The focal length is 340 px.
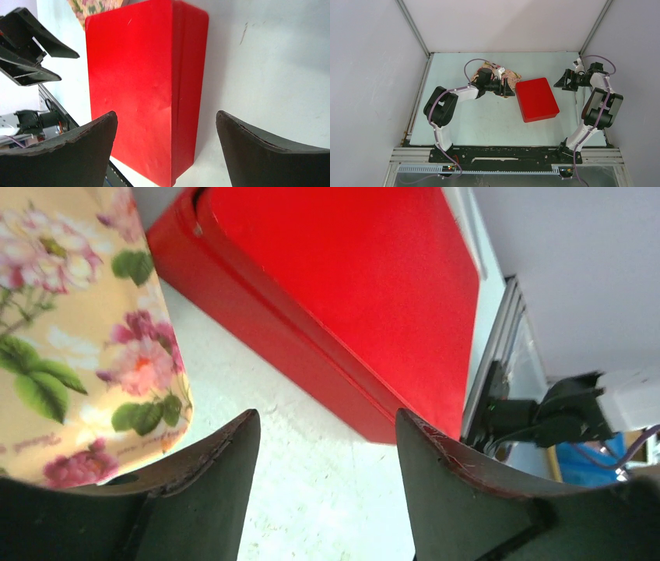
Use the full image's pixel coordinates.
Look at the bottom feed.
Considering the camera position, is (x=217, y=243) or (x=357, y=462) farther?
(x=357, y=462)

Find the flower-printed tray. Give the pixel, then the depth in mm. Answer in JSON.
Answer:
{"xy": [70, 335], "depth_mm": 156}

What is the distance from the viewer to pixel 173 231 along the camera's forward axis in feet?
0.494

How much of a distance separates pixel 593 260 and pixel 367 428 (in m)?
0.559

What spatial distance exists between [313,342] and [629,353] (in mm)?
751

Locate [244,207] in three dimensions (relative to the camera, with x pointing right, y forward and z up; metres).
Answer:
(-0.039, 0.149, 0.075)

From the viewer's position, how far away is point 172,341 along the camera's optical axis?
7.26 inches

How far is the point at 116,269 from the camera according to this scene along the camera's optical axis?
6.74 inches

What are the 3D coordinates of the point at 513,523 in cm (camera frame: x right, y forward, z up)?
(3.0, 5.5, -2.4)

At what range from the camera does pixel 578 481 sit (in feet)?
2.523

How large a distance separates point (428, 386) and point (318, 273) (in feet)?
0.401

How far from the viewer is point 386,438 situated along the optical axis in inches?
11.16

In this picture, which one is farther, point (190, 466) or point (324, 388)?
point (324, 388)

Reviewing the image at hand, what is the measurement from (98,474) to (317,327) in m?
0.126

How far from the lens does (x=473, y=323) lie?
32.1 centimetres

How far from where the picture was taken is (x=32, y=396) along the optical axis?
14.5 cm

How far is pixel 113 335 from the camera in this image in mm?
168

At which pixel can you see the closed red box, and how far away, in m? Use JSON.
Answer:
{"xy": [350, 288], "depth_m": 0.195}

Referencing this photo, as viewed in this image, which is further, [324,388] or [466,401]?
[466,401]
